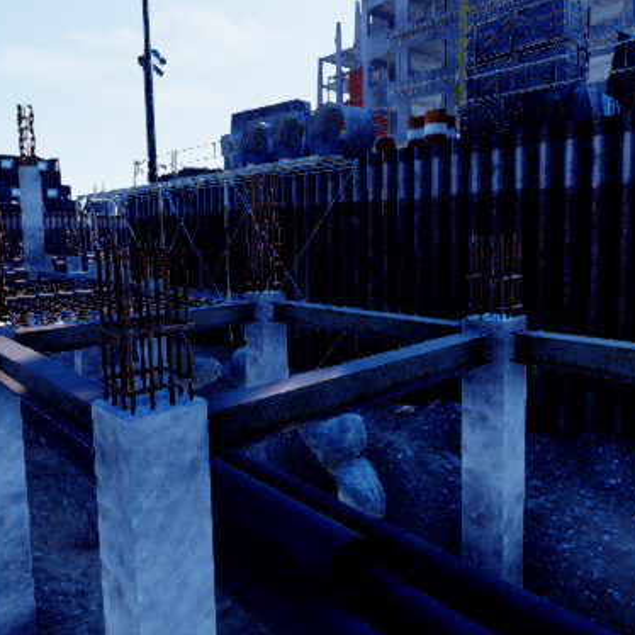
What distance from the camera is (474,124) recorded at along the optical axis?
12.5m

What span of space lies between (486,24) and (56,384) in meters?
11.9

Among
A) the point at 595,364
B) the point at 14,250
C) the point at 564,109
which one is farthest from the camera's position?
the point at 14,250

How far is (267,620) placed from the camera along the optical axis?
6298 mm

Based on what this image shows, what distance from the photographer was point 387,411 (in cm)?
1387

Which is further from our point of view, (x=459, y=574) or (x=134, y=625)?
(x=459, y=574)

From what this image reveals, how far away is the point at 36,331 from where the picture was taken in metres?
8.04

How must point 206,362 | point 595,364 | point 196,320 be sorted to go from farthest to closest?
point 206,362 → point 196,320 → point 595,364

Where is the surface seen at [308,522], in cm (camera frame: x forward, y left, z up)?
(649, 12, -236)

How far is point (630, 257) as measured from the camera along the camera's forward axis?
9.89m

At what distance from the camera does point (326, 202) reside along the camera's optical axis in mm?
15343

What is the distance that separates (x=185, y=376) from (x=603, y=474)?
28.5ft

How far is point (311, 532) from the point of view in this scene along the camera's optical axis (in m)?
6.35

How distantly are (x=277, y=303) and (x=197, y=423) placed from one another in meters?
6.56

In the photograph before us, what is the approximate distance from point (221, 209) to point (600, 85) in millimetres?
33119

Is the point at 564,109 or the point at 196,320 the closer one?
the point at 196,320

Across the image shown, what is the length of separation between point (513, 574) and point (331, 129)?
13.1 m

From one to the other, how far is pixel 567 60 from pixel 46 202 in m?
45.8

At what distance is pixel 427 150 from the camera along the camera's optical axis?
12706mm

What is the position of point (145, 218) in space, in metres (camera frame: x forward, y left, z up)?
(23.27, 7.53, 4.37)

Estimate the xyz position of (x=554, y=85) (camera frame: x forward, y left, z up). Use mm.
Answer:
(11176, -4936, 4865)

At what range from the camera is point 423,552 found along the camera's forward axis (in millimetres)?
7041
